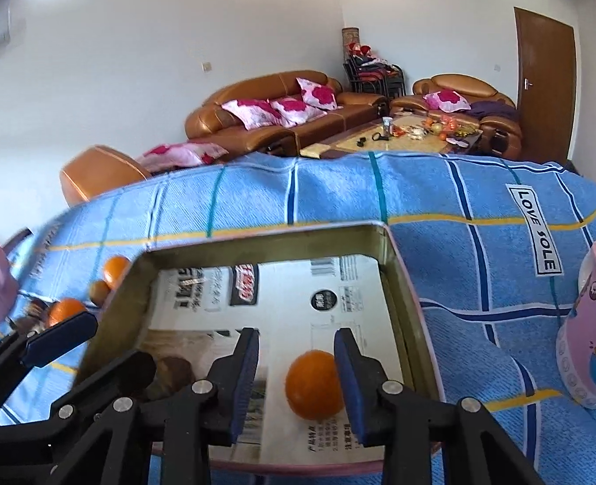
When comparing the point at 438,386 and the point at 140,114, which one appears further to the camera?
the point at 140,114

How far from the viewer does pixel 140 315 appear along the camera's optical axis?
0.621 ft

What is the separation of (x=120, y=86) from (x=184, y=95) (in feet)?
2.034

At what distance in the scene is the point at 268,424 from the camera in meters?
0.123

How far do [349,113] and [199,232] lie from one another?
2604 millimetres

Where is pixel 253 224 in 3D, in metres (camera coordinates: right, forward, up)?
(-0.039, 0.233, 0.016)

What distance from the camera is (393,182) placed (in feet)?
0.713

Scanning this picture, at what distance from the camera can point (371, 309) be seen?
0.177 m

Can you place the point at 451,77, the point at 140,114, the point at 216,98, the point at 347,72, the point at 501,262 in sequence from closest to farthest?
the point at 501,262, the point at 140,114, the point at 216,98, the point at 451,77, the point at 347,72

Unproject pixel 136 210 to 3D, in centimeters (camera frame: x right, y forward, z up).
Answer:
(-18.7, 27.2, 4.0)

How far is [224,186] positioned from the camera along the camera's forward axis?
25.4 cm

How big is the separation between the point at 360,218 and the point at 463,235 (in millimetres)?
86

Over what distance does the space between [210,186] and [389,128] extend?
148.9cm

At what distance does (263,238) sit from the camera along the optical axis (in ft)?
0.639

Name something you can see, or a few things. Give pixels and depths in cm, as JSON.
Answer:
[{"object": "brown fruit", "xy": [175, 374], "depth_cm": 13.3}, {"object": "shallow metal tin", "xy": [405, 297], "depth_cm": 13.7}]

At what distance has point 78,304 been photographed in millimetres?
190

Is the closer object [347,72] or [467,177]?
[467,177]

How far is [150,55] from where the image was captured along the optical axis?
1.647 m
